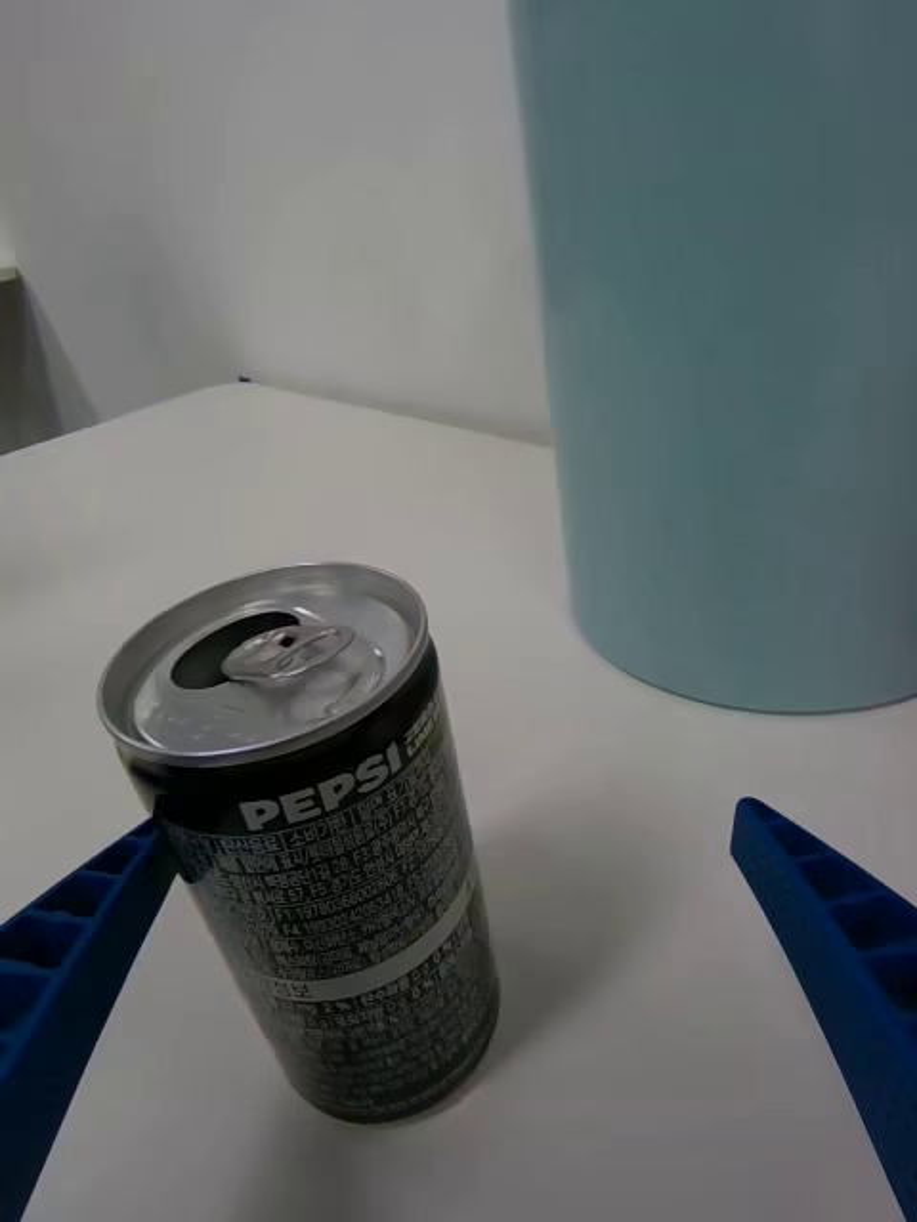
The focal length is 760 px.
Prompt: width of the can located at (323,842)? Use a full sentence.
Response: The real width of the can located at (323,842) is roughly 1.9 in.

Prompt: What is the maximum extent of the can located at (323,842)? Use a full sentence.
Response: A ruler laid along the can located at (323,842) would read about 4.5 in.

